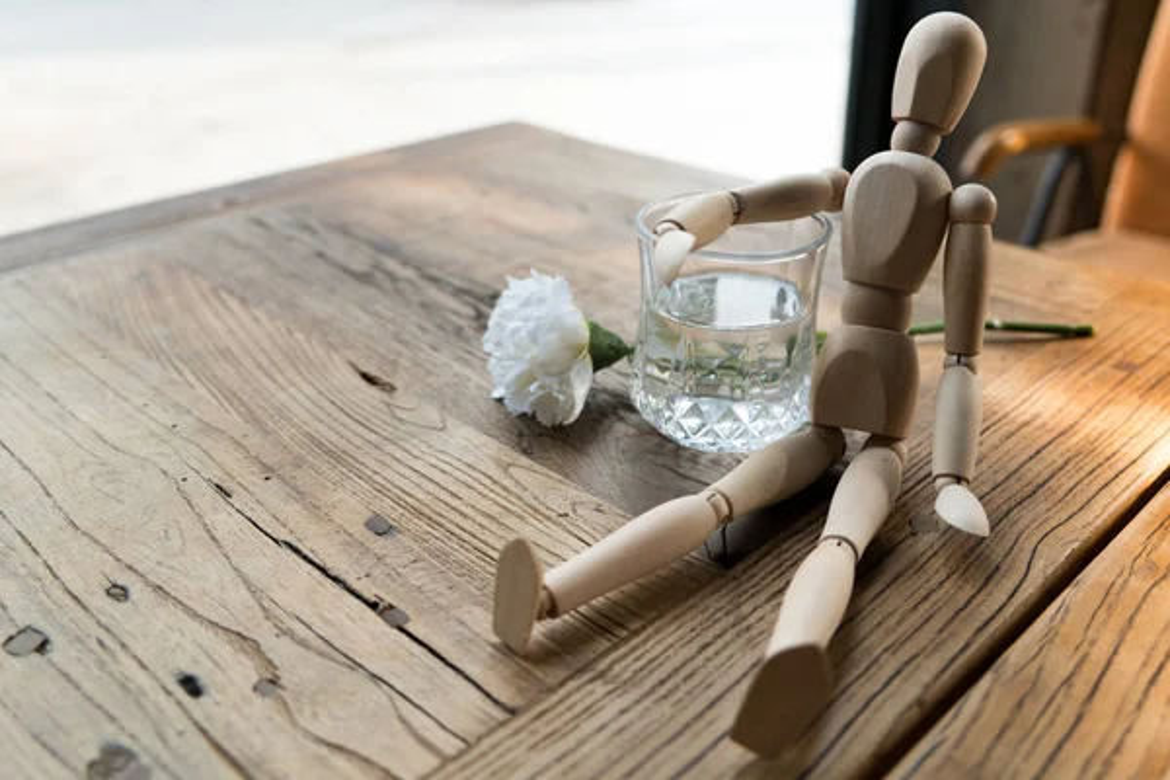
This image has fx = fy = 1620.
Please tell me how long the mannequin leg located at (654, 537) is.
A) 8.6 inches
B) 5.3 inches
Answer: B
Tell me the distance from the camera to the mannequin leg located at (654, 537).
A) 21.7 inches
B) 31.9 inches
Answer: A
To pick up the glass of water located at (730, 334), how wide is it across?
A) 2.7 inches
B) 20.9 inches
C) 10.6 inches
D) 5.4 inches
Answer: A
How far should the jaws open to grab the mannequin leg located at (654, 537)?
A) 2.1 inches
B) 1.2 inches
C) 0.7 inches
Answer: C
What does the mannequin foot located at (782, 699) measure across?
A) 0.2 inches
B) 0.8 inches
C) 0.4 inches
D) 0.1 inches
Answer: B
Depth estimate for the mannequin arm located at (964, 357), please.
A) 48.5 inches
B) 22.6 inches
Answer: B
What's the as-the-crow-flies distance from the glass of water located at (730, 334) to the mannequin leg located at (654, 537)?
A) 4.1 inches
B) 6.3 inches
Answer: A
